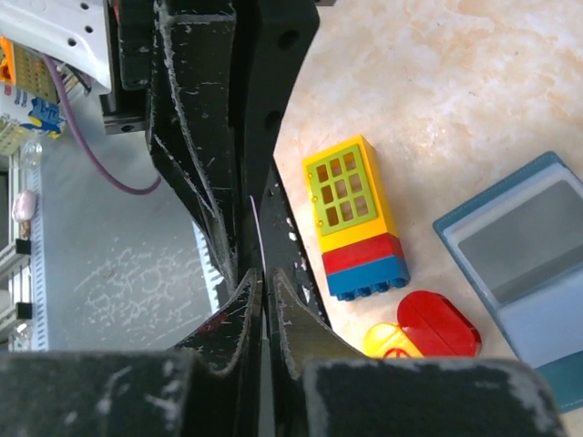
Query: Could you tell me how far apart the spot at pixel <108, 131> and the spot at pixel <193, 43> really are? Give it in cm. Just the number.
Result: 8.6
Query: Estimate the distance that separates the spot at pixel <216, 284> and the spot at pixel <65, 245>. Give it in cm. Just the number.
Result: 33.5
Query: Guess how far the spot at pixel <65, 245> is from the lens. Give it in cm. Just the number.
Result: 62.6
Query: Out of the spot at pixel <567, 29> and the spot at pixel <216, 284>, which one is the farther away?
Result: spot at pixel <216, 284>
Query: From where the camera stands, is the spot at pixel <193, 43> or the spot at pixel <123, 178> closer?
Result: spot at pixel <193, 43>
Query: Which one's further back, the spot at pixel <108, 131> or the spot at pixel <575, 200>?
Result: spot at pixel <575, 200>
